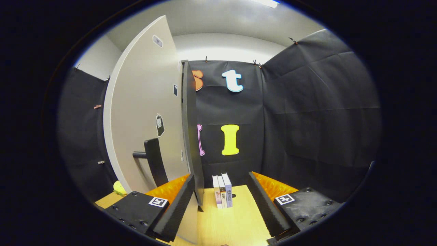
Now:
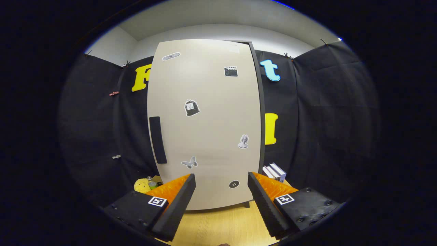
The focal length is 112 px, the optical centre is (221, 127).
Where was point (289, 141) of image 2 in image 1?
[255, 151]
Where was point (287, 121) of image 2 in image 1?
[251, 131]
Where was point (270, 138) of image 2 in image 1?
[231, 149]
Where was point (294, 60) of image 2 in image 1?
[262, 67]
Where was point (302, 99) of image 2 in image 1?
[268, 108]
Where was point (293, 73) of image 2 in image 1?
[260, 81]
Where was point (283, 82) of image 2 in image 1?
[247, 92]
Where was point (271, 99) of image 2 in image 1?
[232, 111]
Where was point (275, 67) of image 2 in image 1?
[238, 76]
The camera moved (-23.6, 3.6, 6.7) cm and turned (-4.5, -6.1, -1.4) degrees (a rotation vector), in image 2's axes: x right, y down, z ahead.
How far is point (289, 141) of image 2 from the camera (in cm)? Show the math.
Same point in image 1: (255, 151)
Lens distortion: too large to triangulate
Depth by eye ≈ 94.7 cm
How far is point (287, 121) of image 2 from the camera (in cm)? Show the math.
Same point in image 1: (251, 131)
Lens distortion: too large to triangulate
Depth by eye ≈ 91.9 cm
